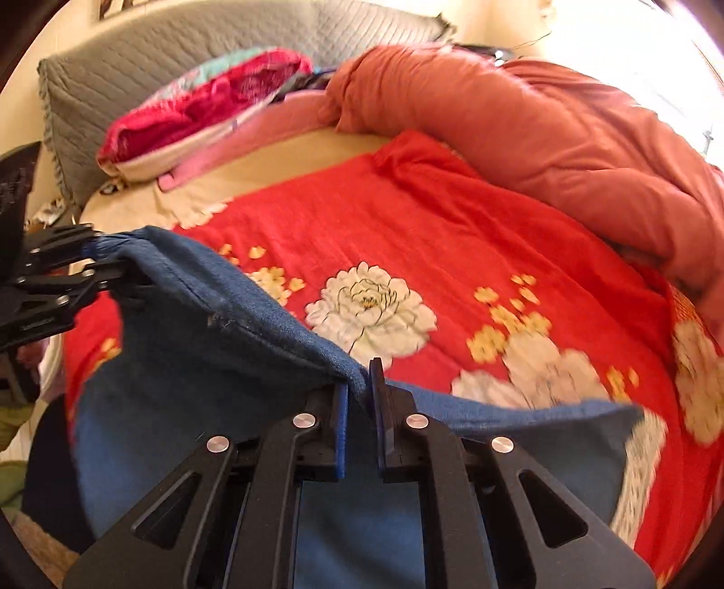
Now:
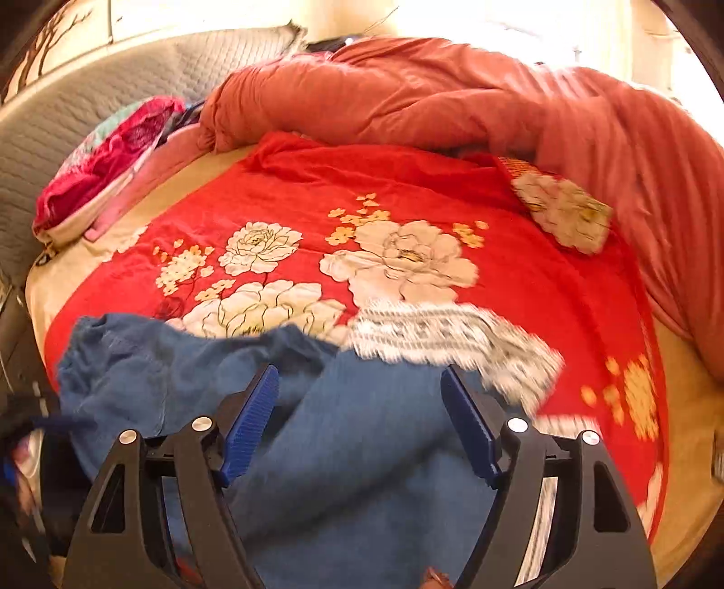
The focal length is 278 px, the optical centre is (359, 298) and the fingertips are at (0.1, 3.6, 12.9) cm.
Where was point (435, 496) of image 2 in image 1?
out of view
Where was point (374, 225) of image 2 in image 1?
[531, 342]
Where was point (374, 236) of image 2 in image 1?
[528, 362]
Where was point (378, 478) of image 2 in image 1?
out of view
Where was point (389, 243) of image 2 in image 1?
[543, 383]
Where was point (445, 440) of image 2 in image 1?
out of view
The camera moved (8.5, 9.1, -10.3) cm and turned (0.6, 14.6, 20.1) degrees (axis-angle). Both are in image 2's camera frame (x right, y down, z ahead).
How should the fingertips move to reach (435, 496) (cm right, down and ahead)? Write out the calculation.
Same point in image 1: out of view, so can't triangulate
Depth by eye ~ 13.7 cm
Right of the camera ~ 4.7 cm
Down from the camera ~ 12.4 cm
From the fingertips = (right, down, depth) - fingertips = (4.7, 12.4, 13.7) - (0.1, 3.6, 12.9) = (4.6, 8.8, 0.8) cm
Is that point where the fingertips would close? no
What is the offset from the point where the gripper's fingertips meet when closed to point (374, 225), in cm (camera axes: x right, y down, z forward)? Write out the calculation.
Same point in image 1: (531, 342)
Lens distortion: too large to triangulate
Depth by eye ~ 35.8 cm
Right of the camera = (x - centre x) * depth / focal length = (374 - 359) * 35.8 / 278 = 1.9 cm
Down from the camera = (y - centre y) * depth / focal length = (225 - 298) * 35.8 / 278 = -9.4 cm
From the fingertips = (right, down, depth) - fingertips = (1.9, -9.4, 35.8) - (0.1, 3.6, 12.9) = (1.8, -13.0, 22.9) cm
Is that point where the fingertips would close? no
